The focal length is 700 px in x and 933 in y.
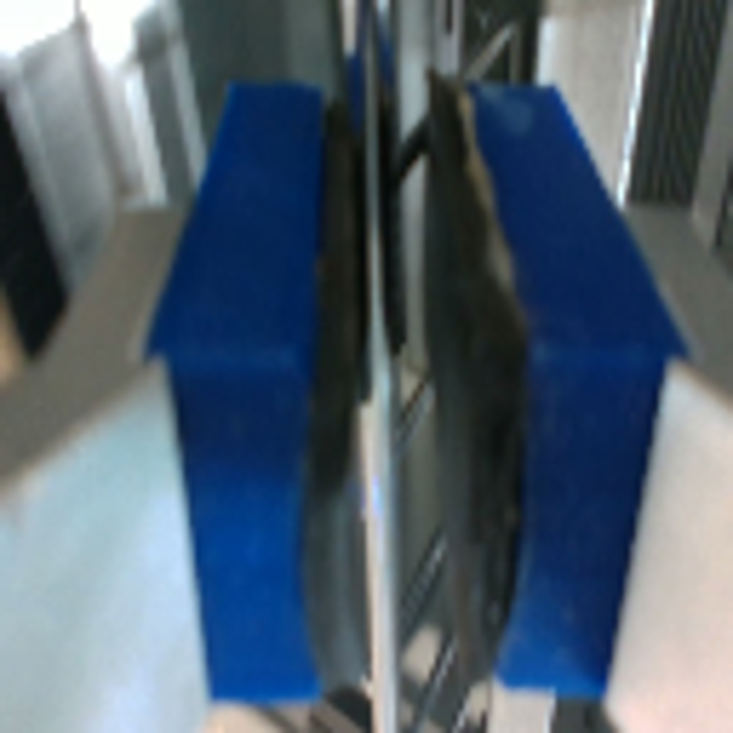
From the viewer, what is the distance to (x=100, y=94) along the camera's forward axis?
127 millimetres
